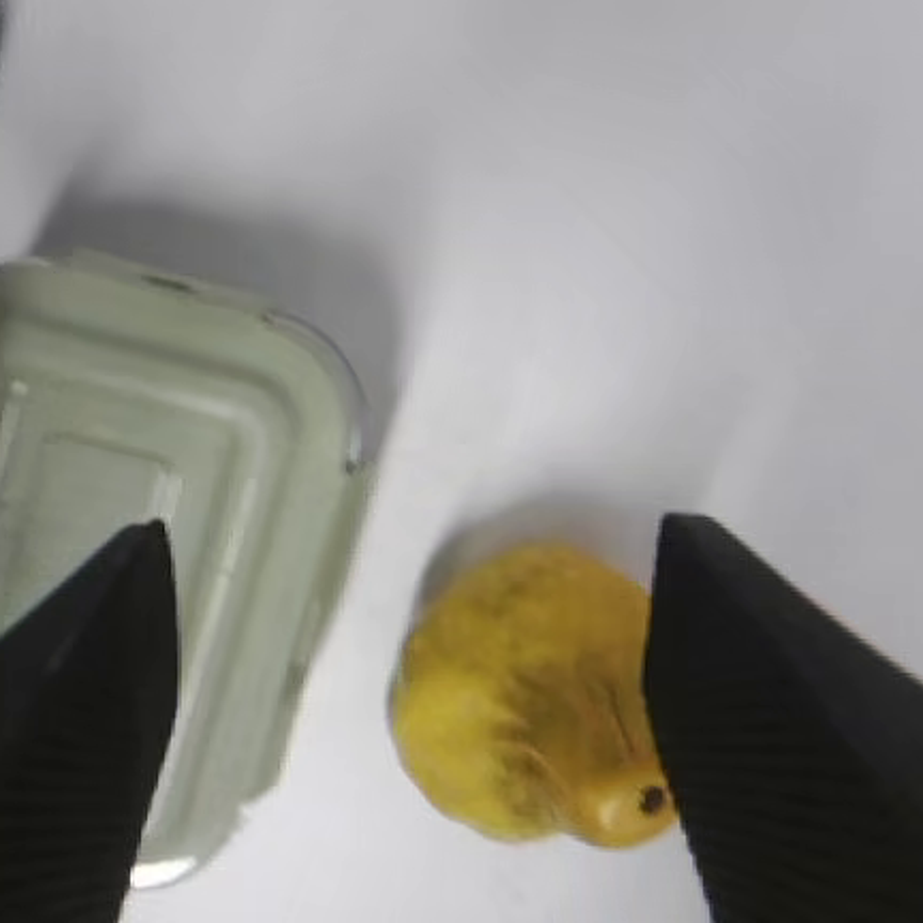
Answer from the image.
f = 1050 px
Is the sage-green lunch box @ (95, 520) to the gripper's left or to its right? left
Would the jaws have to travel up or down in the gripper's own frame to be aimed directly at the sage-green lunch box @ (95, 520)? down
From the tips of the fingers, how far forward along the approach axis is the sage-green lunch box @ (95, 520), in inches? 3.9 inches
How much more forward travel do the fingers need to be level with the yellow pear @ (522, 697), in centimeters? 8.4 centimeters
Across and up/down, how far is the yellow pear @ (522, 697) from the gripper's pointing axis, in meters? 0.027 meters right, then 0.091 meters down
